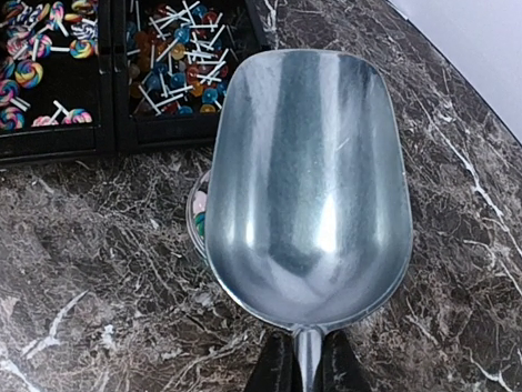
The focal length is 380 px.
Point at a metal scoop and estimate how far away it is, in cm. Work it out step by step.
Location: (310, 188)
Endpoints: (206, 234), (411, 234)
Span in the image = 411 − 206 = 205 px
Real span ≈ 5.6 cm
Depth = focal length × real span ÷ span in the image = 380 × 5.6 ÷ 205 = 10.4 cm
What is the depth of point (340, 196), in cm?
11.3
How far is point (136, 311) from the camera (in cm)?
24.2
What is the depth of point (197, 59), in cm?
32.9
